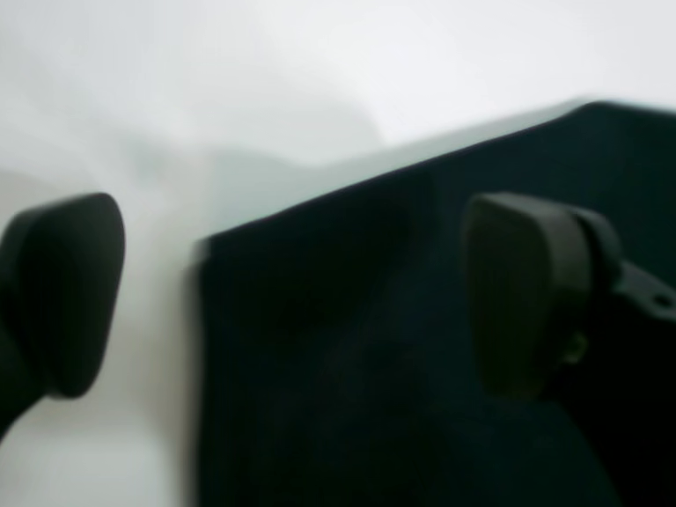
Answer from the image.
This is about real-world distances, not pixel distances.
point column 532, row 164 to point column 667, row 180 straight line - 5 centimetres
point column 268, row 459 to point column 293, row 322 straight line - 4 centimetres
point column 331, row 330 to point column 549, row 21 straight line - 12 centimetres
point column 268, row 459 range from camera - 13 centimetres
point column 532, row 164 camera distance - 14 centimetres
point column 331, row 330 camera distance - 14 centimetres
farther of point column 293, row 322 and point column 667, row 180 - point column 667, row 180
